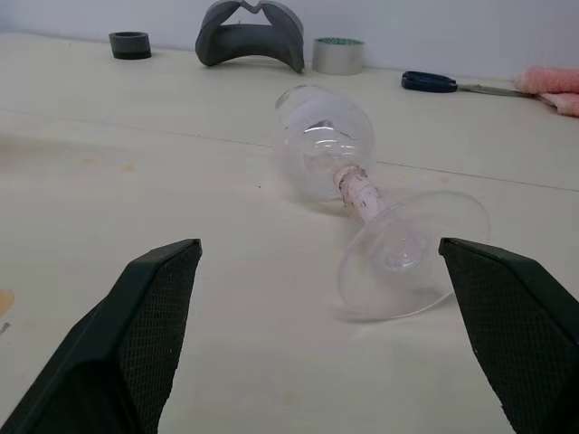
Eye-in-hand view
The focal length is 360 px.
Q: How far off is pixel [325, 228] from whoever took this picture, in centimetres? Return JSON.
A: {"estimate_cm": 23.1}
Q: Where along the depth axis is pixel [61, 130], counting from the camera, in centimetres? Return JSON.
A: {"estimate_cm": 34.9}
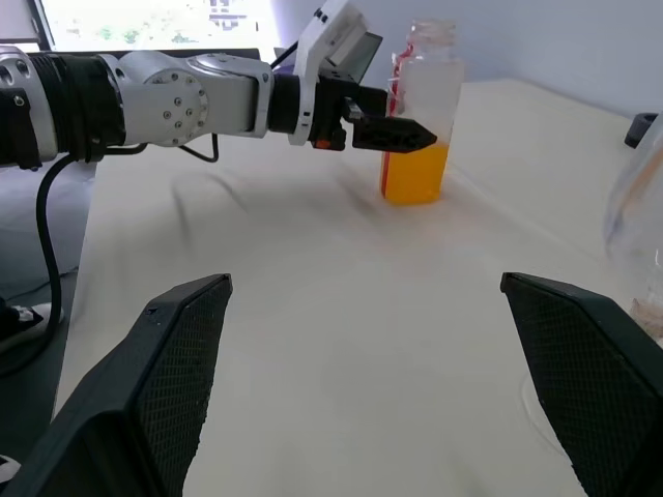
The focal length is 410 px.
Q: How far off is pixel [615, 462] from whoever took this picture, in centimetres? Return JSON.
A: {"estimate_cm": 6.5}
Q: Where along the depth axis is pixel [149, 120], counting from the camera, in centimetres? Return JSON.
A: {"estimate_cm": 28.8}
